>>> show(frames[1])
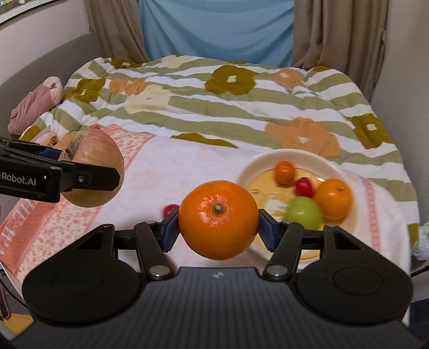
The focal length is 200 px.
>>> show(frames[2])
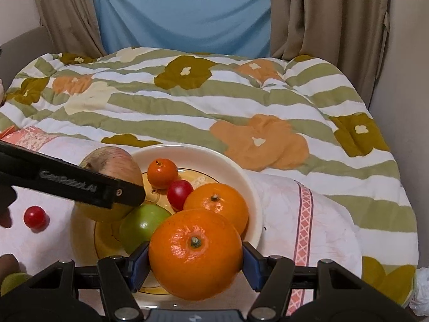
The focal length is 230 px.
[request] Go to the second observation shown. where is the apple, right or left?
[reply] left
